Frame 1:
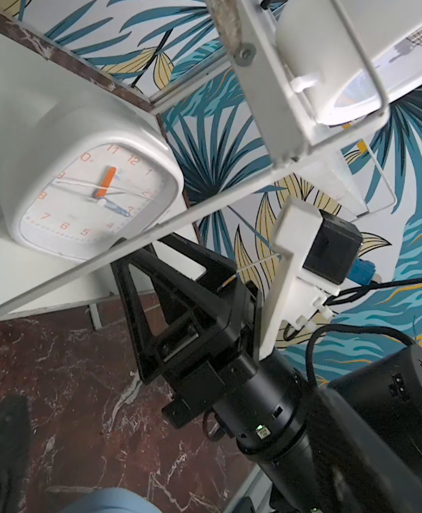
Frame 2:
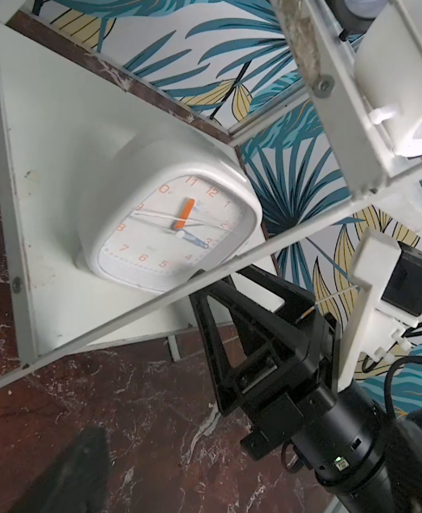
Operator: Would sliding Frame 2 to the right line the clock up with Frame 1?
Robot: No.
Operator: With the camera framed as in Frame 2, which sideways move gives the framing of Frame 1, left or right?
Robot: Right.
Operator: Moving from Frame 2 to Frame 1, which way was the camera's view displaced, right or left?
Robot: Right.
